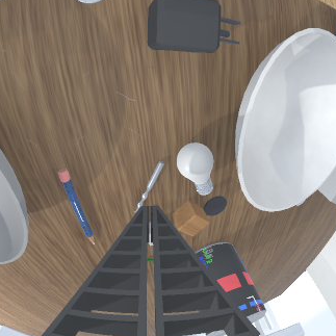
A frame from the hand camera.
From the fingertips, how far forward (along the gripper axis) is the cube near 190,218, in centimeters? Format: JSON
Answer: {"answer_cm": 3.5}
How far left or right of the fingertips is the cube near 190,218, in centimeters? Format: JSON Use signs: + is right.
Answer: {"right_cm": 3.5}
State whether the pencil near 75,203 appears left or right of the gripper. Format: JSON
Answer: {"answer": "left"}
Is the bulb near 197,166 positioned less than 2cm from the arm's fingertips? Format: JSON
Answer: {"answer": false}
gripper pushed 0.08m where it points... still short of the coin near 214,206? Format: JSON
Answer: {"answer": false}
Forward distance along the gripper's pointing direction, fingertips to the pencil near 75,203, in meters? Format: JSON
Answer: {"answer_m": 0.030}
